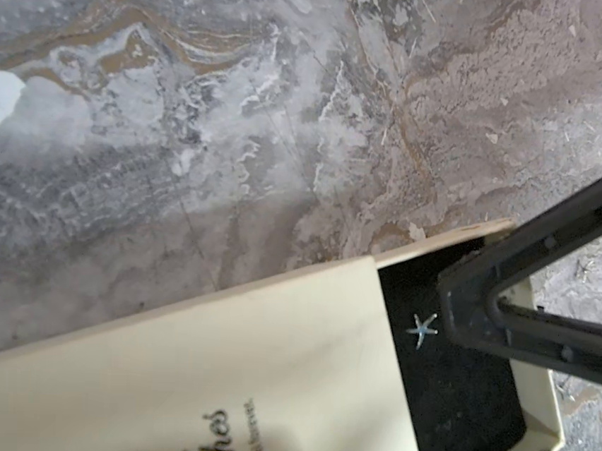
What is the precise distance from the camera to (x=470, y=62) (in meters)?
0.185

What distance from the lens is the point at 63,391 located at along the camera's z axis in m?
0.092

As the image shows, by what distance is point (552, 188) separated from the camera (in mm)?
197

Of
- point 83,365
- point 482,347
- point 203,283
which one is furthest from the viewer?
point 203,283

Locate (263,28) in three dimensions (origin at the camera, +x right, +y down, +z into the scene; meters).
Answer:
(-0.010, -0.056, 0.151)

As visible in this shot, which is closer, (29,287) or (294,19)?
(29,287)

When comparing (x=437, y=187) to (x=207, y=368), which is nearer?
(x=207, y=368)

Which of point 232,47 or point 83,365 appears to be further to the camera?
point 232,47

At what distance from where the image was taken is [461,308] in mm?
117

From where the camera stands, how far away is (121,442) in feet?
0.307

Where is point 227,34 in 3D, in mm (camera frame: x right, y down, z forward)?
(-19, -51, 147)

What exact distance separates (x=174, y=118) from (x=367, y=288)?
6.7cm

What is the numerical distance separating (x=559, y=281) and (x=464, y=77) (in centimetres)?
9.5

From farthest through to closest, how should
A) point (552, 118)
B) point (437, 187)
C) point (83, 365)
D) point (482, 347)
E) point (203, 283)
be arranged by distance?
point (552, 118), point (437, 187), point (203, 283), point (482, 347), point (83, 365)

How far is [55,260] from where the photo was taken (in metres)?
0.125

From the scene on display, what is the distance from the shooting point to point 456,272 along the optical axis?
0.392ft

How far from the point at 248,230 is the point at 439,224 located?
0.069m

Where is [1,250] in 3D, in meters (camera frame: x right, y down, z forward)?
(-0.060, 0.005, 0.122)

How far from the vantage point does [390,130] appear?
165 millimetres

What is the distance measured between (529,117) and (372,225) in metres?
0.099

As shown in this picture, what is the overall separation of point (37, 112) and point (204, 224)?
42mm

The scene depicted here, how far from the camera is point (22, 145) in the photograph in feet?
0.413

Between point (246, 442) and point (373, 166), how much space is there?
9.1cm
